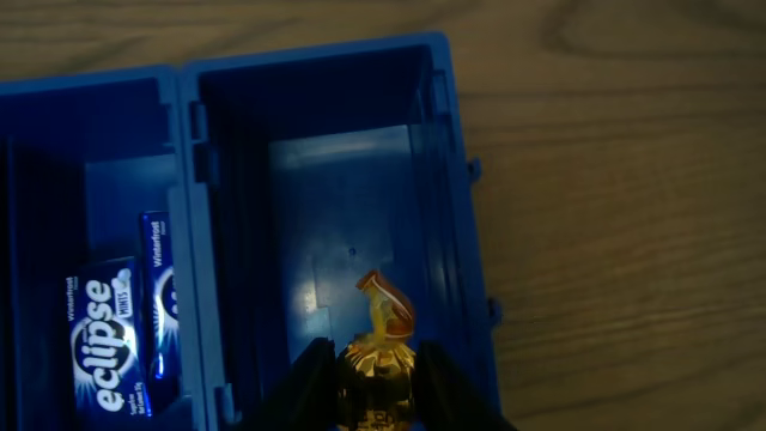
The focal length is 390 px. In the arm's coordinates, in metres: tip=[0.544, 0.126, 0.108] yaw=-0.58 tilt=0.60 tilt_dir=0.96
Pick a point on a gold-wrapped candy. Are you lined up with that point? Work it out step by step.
Gold-wrapped candy: pixel (383, 314)
Going straight down, the gripper lands at: (382, 339)
Error right in the picture: about 0.000 m
Error up in the picture: about 0.008 m
Picture right, in the arm's axes = (cos(yaw), sin(yaw)) = (cos(-0.58), sin(-0.58)) = (0.836, -0.548)
Picture up, in the arm's axes = (-sin(yaw), cos(yaw)) = (0.548, 0.836)
Move = error right * picture right + error up * picture up = 0.000 * (0.836, -0.548) + 0.008 * (0.548, 0.836) = (0.004, 0.007) m
New position = tip + move = (0.544, 0.126) + (0.004, 0.007) = (0.548, 0.133) m
Distance to move = sqrt(0.004^2 + 0.007^2) = 0.008 m
Lined up (within 0.02 m)? 0.008 < 0.02, so yes
